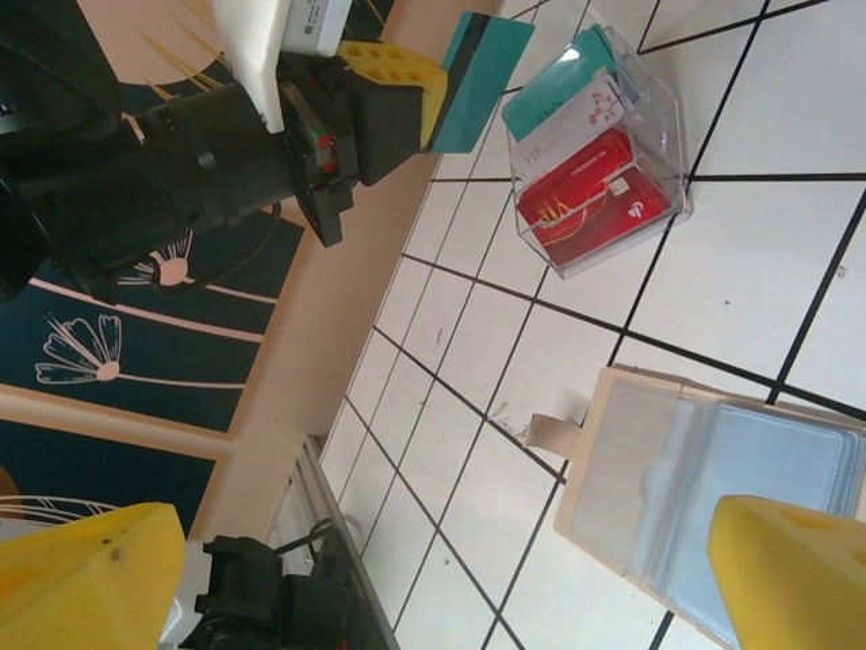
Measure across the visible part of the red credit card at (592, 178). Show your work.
Physical span ≈ 8.4 cm
Edge pixels: (529, 224), (631, 151)
Span in pixels = √((631 − 529)² + (224 − 151)²) = 125 px
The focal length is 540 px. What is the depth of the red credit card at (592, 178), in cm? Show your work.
Distance = focal length × physical span / span in pixels = 540 × 8.4 / 125 = 36.3 cm
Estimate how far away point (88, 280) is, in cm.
23.7
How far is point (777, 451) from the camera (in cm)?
22.2
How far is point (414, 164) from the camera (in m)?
0.731
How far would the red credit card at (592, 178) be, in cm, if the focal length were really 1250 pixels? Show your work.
Distance = focal length × physical span / span in pixels = 1250 × 8.4 / 125 = 84.0 cm
